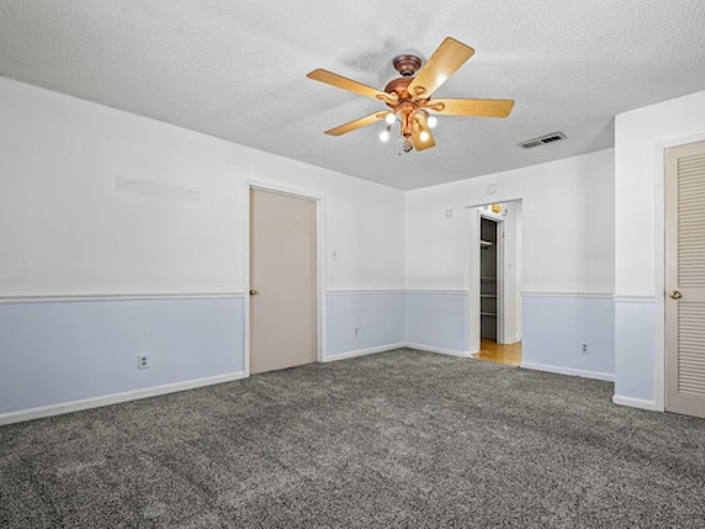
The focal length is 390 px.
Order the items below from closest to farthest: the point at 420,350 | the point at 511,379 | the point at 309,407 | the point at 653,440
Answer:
the point at 653,440 → the point at 309,407 → the point at 511,379 → the point at 420,350

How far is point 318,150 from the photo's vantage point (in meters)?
4.27

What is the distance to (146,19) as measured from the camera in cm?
227

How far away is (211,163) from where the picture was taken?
4.00 meters

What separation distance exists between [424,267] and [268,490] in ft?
13.9

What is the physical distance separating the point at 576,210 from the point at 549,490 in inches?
131

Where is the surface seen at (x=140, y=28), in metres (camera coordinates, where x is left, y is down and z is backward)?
(1.17, -1.32, -2.35)

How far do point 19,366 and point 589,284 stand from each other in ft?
16.8

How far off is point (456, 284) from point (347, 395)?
101 inches

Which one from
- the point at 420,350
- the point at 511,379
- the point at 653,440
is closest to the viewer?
the point at 653,440

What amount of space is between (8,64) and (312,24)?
2.16m

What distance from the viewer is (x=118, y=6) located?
2.18 metres

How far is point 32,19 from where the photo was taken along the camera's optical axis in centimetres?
234

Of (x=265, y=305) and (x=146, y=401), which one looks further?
(x=265, y=305)

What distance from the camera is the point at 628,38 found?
84.5 inches

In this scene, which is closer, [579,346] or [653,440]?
[653,440]

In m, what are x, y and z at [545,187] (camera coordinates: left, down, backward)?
(-2.30, -0.91, -4.42)

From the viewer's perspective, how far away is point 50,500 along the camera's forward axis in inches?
73.6

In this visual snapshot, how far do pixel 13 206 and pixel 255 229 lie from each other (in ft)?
6.34

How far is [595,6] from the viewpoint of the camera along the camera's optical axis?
6.29 feet

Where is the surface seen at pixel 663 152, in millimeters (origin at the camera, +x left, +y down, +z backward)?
(-2446, -878, -2855)

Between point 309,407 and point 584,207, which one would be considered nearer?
point 309,407

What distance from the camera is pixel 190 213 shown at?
151 inches
